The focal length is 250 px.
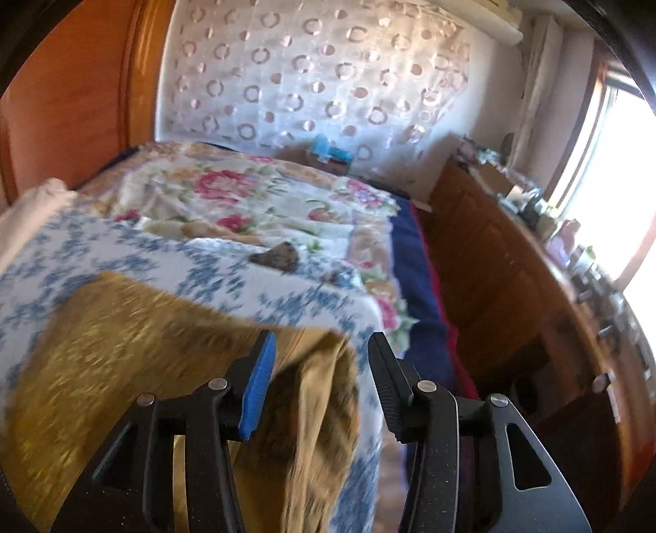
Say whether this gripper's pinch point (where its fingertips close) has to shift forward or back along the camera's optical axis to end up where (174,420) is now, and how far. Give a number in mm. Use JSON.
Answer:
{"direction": "back", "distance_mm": 71}

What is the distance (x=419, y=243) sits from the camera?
3.181 feet

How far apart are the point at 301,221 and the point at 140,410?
2.735 feet

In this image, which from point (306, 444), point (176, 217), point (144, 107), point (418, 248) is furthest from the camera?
point (144, 107)

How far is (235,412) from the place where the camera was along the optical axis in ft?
0.215

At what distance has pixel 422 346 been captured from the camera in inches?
23.31

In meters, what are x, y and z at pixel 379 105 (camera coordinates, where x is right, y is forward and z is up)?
(0.413, 1.484, 1.187)

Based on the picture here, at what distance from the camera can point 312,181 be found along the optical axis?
1113 millimetres

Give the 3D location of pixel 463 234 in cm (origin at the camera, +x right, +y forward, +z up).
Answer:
(88.3, 138.4, 23.4)

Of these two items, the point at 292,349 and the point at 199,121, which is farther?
the point at 199,121

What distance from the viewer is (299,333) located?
0.605 ft

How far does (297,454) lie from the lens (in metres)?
0.121

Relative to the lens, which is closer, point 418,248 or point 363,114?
point 418,248

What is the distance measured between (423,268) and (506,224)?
63.7 cm

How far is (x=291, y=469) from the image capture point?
11.4 centimetres

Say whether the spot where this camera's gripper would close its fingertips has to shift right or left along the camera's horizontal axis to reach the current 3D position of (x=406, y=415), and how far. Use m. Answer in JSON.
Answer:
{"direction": "right", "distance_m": 0.026}

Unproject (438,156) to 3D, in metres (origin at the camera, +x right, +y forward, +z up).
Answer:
(0.910, 1.682, 0.907)

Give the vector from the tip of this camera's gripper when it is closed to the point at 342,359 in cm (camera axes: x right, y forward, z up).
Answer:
(1.6, 6.7, -3.4)

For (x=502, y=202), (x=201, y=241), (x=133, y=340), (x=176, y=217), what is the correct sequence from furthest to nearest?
(x=502, y=202) > (x=176, y=217) > (x=201, y=241) > (x=133, y=340)

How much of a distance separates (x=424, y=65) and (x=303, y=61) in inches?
33.28

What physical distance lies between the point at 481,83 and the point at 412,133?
76.2cm

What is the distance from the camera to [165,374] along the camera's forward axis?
15.1 cm

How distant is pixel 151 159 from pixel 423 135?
1.763 metres

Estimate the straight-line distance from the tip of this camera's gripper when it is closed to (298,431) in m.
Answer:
0.062

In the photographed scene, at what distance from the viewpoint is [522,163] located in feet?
4.017

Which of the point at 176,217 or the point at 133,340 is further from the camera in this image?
the point at 176,217

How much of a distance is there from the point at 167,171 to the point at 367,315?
3.581ft
